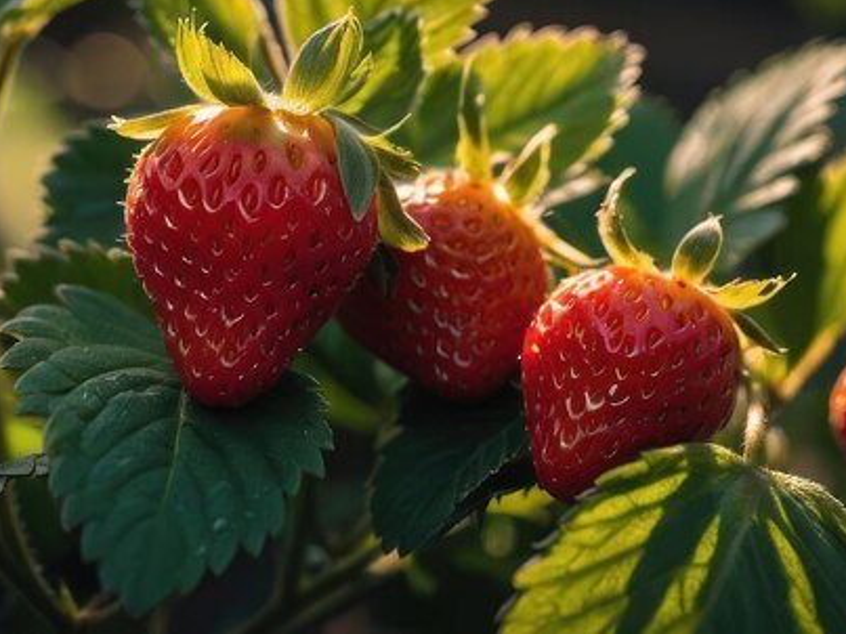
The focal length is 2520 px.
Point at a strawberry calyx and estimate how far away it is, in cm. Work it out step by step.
Pixel: (301, 97)
Edges: (175, 38), (414, 173)
Size in the image = sqrt((414 - 175)^2 + (173 - 38)^2) = 274 px
Physical size ≈ 3.5 cm
Depth = focal length * physical size / size in the image = 2520 * 3.5 / 274 = 32.2 cm
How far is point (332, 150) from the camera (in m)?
0.324
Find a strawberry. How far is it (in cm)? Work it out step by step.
Pixel: (257, 210)
Edges: (206, 404), (315, 34)
Size in the image = sqrt((315 - 206)^2 + (404 - 34)^2) = 386 px
Physical size ≈ 4.9 cm
Depth = focal length * physical size / size in the image = 2520 * 4.9 / 386 = 32.0 cm
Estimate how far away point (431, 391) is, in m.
0.355
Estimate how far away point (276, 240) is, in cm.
31.9
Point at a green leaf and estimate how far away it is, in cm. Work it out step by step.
Pixel: (154, 448)
Edges: (11, 322), (263, 544)
Size in the image = sqrt((263 - 11)^2 + (544 - 322)^2) = 336 px
Physical size ≈ 4.1 cm
Depth = focal length * physical size / size in the image = 2520 * 4.1 / 336 = 30.8 cm
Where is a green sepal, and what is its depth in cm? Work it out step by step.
Pixel: (473, 127)
Edges: (467, 59), (475, 179)
Size in the image = sqrt((475 - 467)^2 + (179 - 59)^2) = 120 px
Physical size ≈ 1.7 cm
Depth = focal length * physical size / size in the image = 2520 * 1.7 / 120 = 35.7 cm
